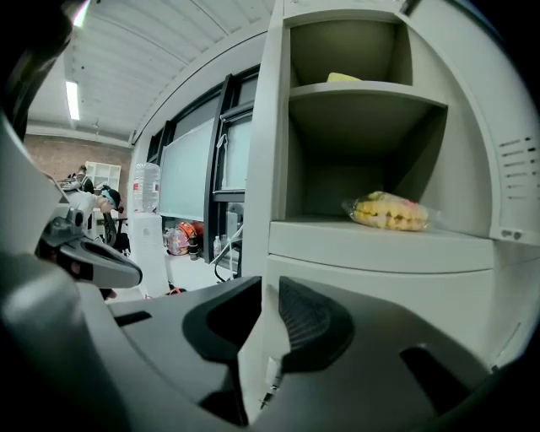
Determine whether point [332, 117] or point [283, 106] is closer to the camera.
point [283, 106]

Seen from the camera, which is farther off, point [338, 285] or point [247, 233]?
point [247, 233]

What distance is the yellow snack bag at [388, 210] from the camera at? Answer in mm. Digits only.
104

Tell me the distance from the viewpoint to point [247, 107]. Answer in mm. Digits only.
932

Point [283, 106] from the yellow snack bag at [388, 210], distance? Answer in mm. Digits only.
157

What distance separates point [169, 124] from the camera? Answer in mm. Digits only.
1826

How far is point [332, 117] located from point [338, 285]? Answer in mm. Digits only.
273

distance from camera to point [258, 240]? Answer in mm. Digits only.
119

